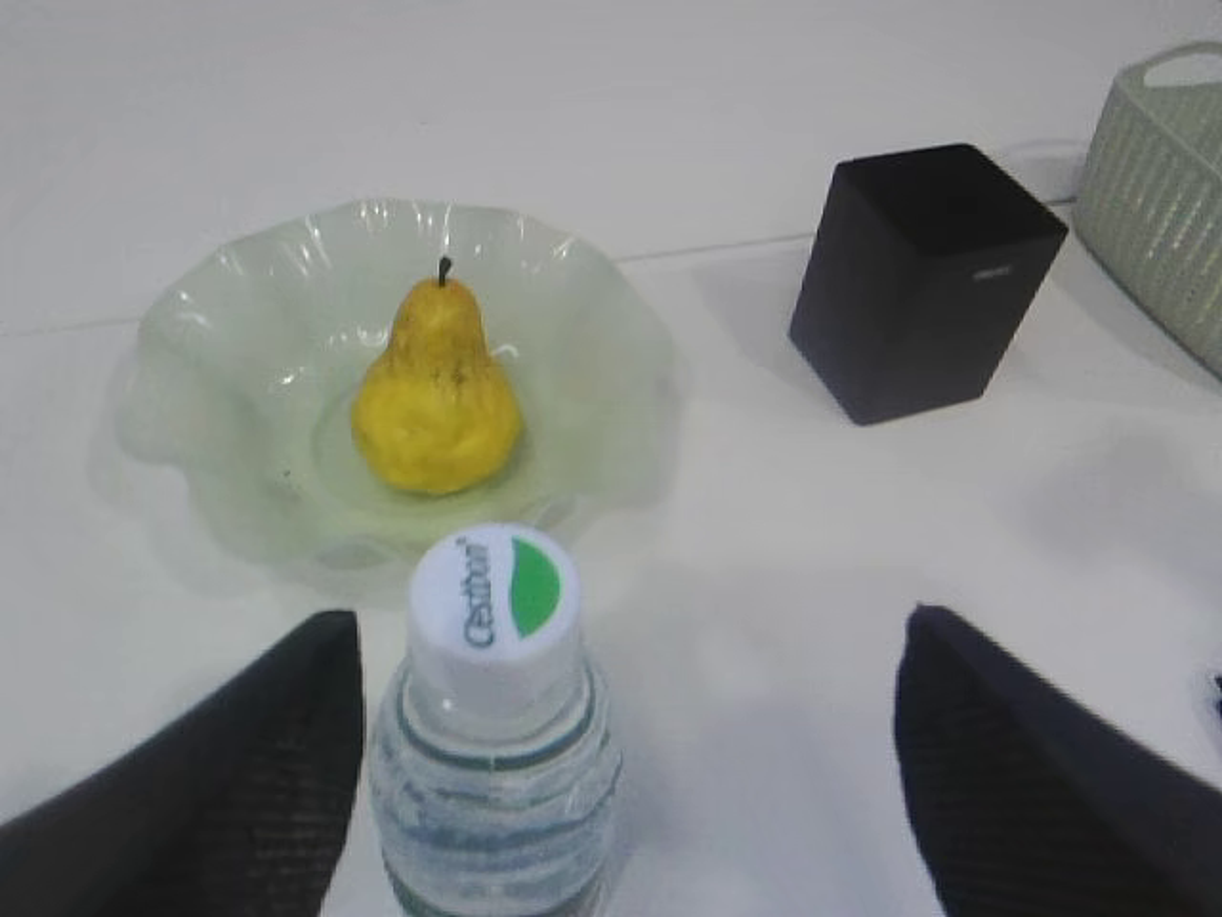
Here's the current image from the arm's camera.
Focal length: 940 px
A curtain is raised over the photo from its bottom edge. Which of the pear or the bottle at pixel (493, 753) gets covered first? The bottle
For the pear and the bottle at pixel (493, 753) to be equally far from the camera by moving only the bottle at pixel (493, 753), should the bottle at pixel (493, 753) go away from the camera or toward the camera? Away from the camera
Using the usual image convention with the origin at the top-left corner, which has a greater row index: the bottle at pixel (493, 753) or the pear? The bottle
